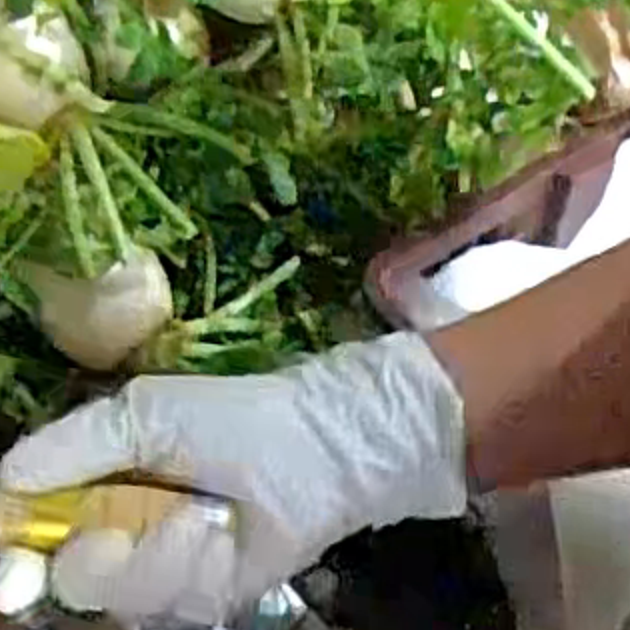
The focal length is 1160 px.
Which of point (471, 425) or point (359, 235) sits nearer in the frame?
point (471, 425)

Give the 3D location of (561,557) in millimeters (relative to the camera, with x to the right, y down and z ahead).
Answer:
(106, 104, 517)

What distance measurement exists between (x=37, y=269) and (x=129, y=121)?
3.47 inches

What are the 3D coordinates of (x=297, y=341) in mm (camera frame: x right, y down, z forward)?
(-10, 14, 618)

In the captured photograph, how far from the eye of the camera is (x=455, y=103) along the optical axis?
59.6cm

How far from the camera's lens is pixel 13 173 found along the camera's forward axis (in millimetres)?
570

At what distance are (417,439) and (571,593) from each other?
5.56 inches

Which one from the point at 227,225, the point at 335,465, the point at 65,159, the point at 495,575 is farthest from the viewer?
the point at 227,225

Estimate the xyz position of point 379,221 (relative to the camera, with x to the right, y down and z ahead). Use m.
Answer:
(0.035, -0.053, 0.653)

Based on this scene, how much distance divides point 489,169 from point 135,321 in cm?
20.4

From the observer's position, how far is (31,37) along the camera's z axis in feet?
1.805

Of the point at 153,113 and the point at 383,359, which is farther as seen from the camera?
the point at 153,113

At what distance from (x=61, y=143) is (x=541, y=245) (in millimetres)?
277

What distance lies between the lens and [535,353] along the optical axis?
423 millimetres

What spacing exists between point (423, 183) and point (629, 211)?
0.404 ft

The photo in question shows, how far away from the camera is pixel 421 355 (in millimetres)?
426

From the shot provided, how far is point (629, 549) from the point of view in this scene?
51.8 cm

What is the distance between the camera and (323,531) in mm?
424

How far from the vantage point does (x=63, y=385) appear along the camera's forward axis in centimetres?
60.5

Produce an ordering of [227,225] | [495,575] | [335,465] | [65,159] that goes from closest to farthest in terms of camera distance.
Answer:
[335,465], [495,575], [65,159], [227,225]

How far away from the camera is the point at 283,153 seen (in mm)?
586

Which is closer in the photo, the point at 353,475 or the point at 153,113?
the point at 353,475

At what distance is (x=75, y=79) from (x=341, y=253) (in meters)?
0.188
